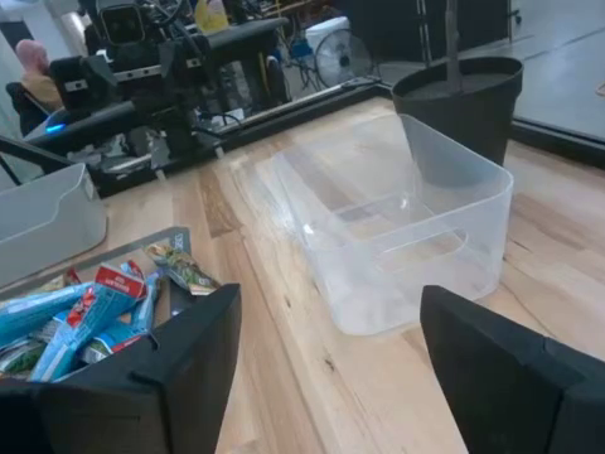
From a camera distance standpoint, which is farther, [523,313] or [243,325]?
[243,325]

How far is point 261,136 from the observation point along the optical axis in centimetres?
73.9

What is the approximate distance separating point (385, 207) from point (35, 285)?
0.423 meters

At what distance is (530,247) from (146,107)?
583 mm

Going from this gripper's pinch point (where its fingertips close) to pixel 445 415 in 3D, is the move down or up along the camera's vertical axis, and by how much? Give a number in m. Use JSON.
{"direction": "down", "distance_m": 0.085}

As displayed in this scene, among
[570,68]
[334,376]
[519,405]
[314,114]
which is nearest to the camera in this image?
[519,405]

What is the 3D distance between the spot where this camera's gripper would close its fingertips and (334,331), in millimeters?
199

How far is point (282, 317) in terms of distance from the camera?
0.326 meters

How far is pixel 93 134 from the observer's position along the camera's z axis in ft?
2.933

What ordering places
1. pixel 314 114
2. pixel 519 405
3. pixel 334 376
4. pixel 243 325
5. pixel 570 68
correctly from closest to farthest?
pixel 519 405 → pixel 334 376 → pixel 243 325 → pixel 314 114 → pixel 570 68

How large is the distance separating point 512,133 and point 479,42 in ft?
15.424

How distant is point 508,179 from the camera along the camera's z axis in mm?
250

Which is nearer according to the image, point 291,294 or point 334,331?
point 334,331

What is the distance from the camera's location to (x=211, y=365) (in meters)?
0.078

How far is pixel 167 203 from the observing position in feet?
1.955

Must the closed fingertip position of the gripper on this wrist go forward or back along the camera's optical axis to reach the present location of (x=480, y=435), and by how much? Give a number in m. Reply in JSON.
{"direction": "back", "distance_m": 0.029}

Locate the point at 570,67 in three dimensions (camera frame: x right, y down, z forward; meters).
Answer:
(2.184, -1.302, 3.355)

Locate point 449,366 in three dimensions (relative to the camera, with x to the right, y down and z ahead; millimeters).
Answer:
(33, 31, 91)

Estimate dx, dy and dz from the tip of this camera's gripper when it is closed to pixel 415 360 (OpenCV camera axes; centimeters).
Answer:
(6.4, 6.6, 15.1)

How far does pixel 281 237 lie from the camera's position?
427 millimetres

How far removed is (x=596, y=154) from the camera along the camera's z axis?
38.2 cm

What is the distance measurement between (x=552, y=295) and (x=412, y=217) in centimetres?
14.8

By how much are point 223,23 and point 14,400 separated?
1.448 m

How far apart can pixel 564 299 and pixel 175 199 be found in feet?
1.618

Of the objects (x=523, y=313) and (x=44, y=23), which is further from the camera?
(x=44, y=23)

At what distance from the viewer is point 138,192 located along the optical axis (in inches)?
26.67

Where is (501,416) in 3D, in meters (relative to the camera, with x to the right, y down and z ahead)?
(0.036, 0.034, 0.074)
